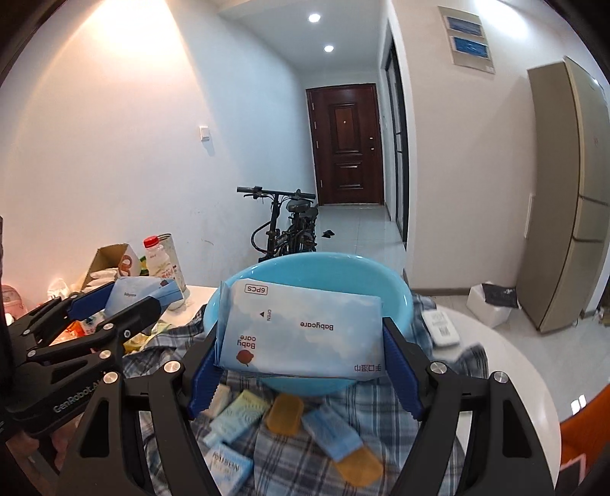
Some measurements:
Input: Next: depth of pixel <331, 133> minus depth of pixel <211, 79>. Roughly is fine.
Output: 2.4 meters.
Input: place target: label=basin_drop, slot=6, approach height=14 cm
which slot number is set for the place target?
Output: The place target is set to slot 6.
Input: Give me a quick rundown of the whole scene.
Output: A gripper is holding a pale blue and white Babycare pack in front of a light blue basin on a white table, with more small packs lying on a checked cloth. Behind it a white-walled hallway leads to a dark wooden door, with a bicycle parked along the way. A tall fridge stands on the right.
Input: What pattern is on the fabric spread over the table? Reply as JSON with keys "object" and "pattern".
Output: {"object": "fabric on table", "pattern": "plaid"}
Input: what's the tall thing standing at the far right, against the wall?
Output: a refrigerator
Input: Is the plaid cloth at <362, 405> in front of the light blue basin at <397, 294>, as seen from the camera? Write 1 for yes and 0 for no.
Output: 1
Input: What depth does the camera see pixel <204, 75> at? Roughly is fine.
Output: 1.1 meters.
Input: Depth estimate for pixel <320, 206>, please. Roughly is fine.
Output: 4.1 meters.
